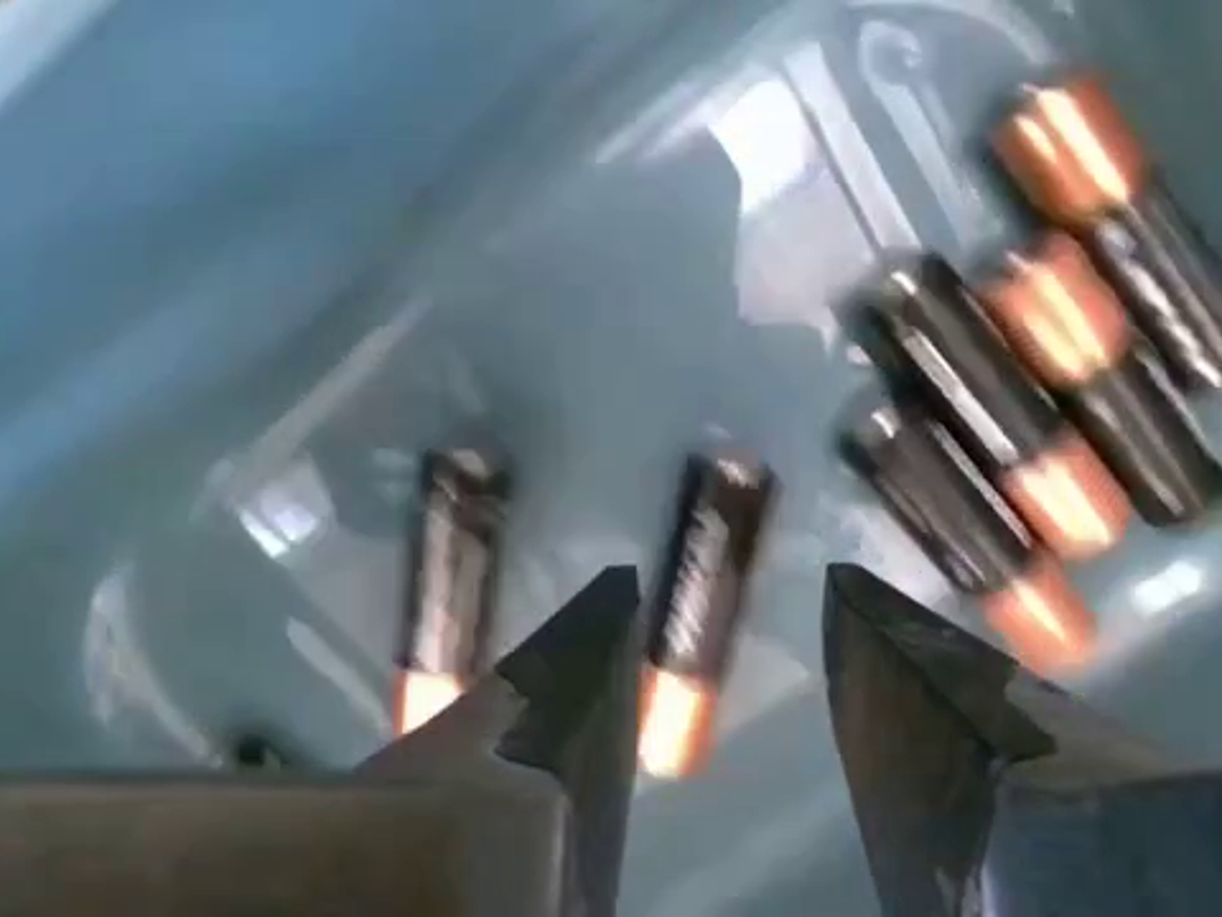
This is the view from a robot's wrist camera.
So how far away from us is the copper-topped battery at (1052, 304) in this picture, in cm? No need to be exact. Roughly 10 centimetres from the viewpoint.
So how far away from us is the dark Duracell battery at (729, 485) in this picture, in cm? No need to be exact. Roughly 12 centimetres from the viewpoint.
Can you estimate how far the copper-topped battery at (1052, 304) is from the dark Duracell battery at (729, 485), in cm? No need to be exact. Approximately 5 centimetres.
